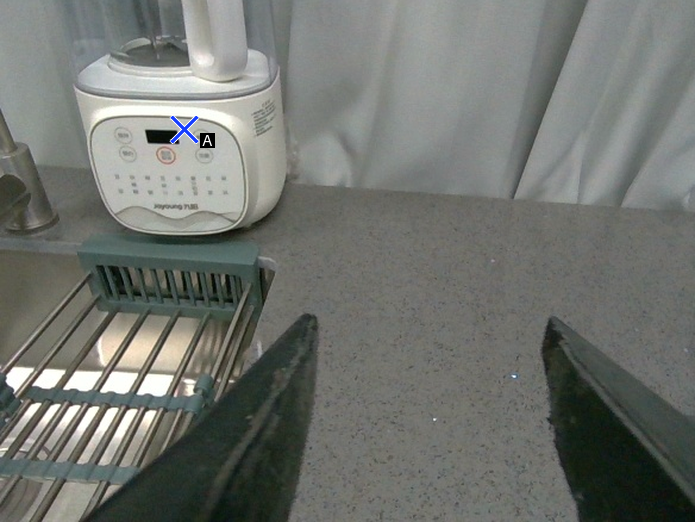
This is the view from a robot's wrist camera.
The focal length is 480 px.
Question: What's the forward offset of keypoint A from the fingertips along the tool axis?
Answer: 36.7 cm

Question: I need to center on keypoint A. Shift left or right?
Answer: left

